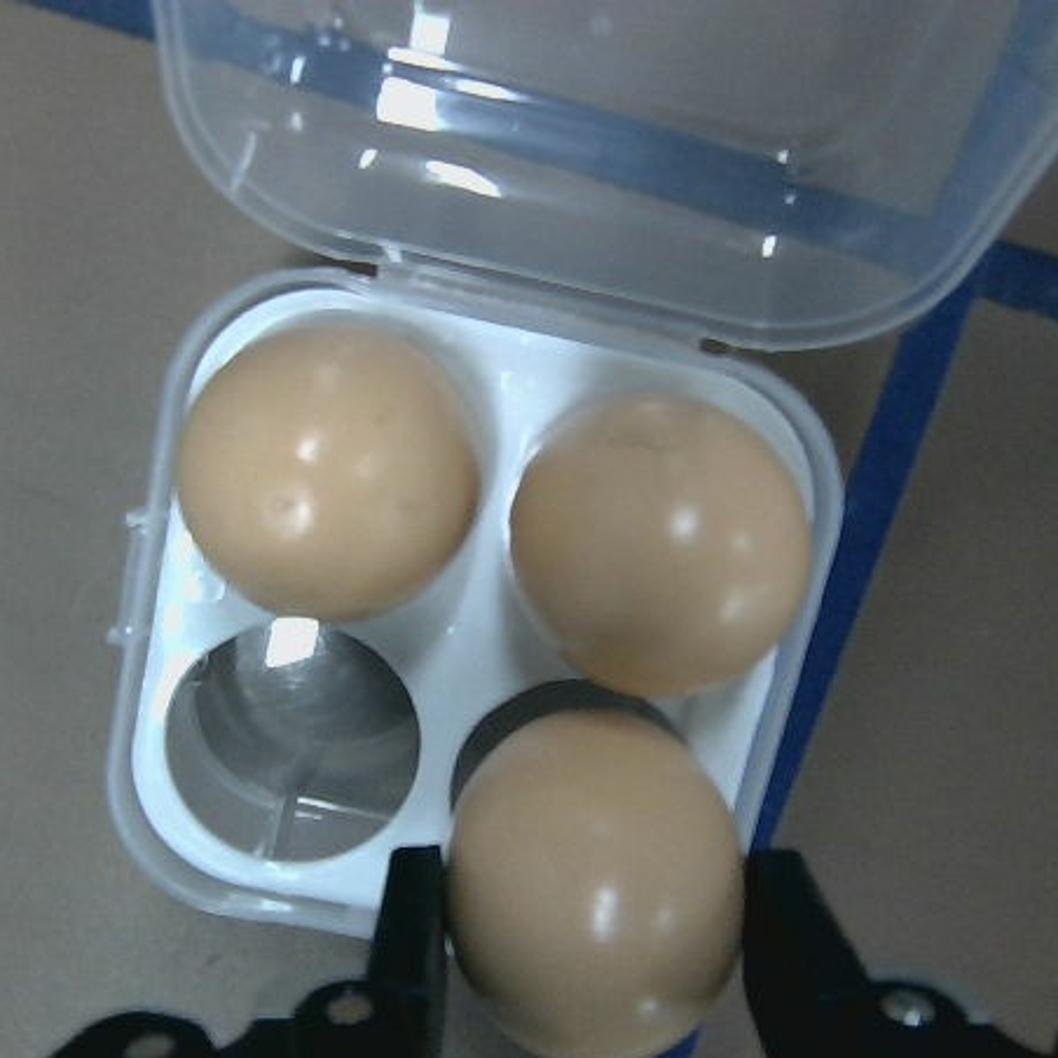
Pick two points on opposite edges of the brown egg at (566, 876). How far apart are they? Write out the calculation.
Physical size ≈ 4.0 cm
Edge pixels: (445, 876), (740, 876)
Size in pixels = 740 - 445 = 295 px
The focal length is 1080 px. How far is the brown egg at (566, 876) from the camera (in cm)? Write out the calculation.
Depth = focal length · physical size / size in pixels = 1080 · 4.0 / 295 = 14.6 cm
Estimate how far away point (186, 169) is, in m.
0.18
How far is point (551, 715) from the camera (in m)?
0.16
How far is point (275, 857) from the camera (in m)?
0.18
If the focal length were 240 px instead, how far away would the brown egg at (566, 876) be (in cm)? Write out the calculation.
Depth = focal length · physical size / size in pixels = 240 · 4.0 / 295 = 3.3 cm
